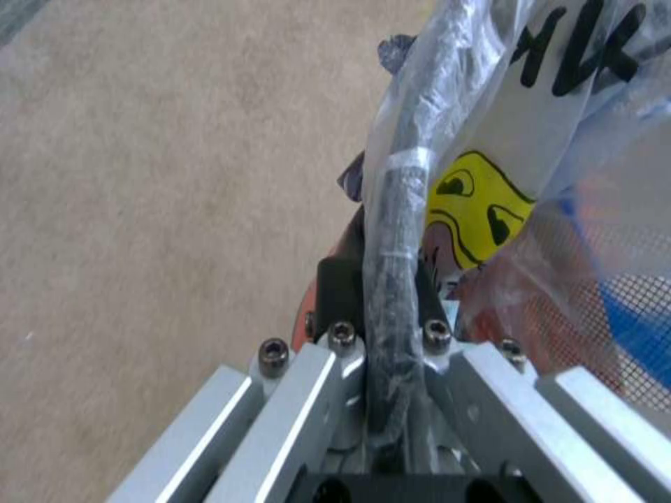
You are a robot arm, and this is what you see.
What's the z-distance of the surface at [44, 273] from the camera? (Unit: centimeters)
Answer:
37.9 centimeters, roughly.
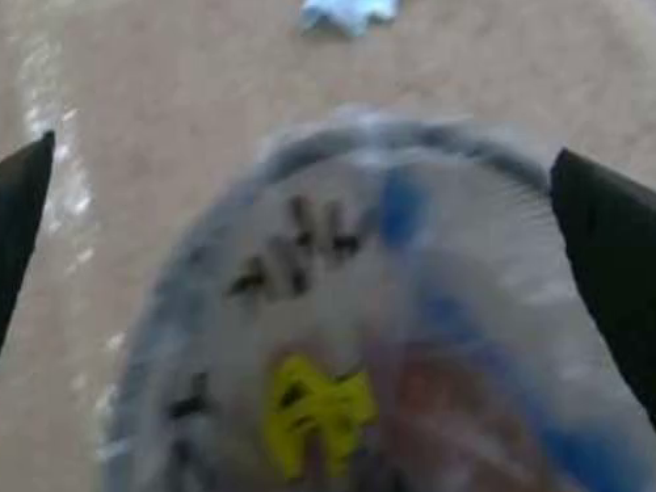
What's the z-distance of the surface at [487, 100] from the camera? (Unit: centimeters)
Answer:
66.2 centimeters, roughly.
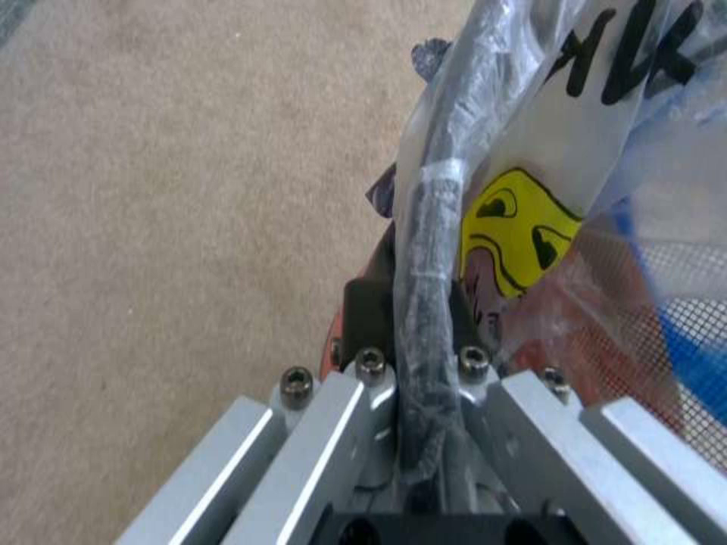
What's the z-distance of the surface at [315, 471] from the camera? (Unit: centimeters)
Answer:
6.6 centimeters, roughly.
